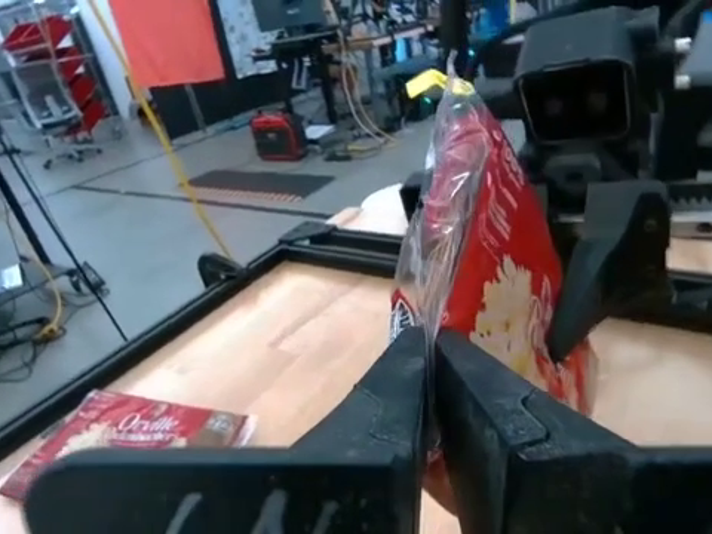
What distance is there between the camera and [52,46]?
513.9 cm

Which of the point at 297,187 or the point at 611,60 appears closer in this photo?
the point at 611,60

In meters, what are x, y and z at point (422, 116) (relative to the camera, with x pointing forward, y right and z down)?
(5.080, 0.705, -1.597)

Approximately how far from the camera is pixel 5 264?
2810mm

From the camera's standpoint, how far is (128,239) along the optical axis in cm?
326.6

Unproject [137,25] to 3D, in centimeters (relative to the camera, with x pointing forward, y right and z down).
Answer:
(509.5, -225.2, -248.9)

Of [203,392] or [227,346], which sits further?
[227,346]

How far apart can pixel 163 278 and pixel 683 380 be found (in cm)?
265.0

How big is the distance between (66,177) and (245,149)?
188.0 cm

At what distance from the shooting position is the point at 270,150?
14.767 feet

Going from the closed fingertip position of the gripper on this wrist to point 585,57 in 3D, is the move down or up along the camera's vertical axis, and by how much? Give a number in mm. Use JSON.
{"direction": "up", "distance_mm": 106}

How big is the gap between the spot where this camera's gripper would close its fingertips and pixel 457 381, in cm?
2.7

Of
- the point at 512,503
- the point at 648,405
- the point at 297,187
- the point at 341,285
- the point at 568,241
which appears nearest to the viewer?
the point at 512,503

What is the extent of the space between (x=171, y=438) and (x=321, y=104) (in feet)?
16.43

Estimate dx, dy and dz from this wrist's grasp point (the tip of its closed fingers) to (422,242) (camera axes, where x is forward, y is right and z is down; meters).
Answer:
(0.010, -0.001, -0.026)

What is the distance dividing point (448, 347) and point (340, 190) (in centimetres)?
343.1

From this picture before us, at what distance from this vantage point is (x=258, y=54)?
4.49 m

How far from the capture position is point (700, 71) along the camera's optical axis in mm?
608

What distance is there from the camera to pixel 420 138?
4380 mm

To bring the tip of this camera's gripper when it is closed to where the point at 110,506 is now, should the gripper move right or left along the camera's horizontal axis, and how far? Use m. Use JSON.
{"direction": "left", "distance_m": 0.036}

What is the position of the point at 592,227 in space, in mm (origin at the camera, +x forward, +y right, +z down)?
(191, 97, -16)

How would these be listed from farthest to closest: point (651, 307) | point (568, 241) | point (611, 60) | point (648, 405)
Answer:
point (651, 307)
point (648, 405)
point (568, 241)
point (611, 60)

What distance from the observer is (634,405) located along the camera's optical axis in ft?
1.12

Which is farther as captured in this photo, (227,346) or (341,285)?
(341,285)

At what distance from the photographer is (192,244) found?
303.9 cm

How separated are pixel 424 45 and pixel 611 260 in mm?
5683

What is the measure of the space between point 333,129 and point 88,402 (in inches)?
172.55
